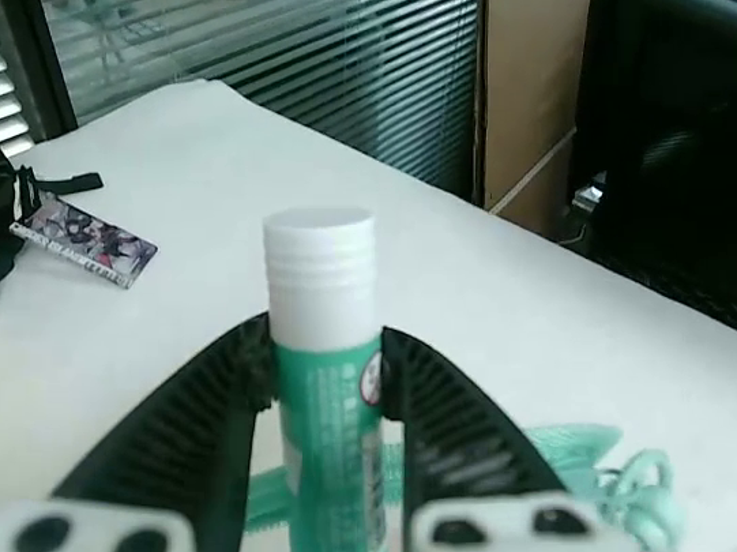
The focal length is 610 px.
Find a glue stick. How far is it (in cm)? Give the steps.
Pixel: (323, 280)
Opposite edges: (279, 390), (378, 383)
Size in pixels = √((378 - 279)² + (390 - 383)²) = 99 px
True size ≈ 2.0 cm
Depth = focal length × true size / size in pixels = 610 × 2.0 / 99 = 12.3 cm
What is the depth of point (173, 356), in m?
0.423
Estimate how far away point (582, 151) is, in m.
1.478
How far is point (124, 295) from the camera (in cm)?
46.8
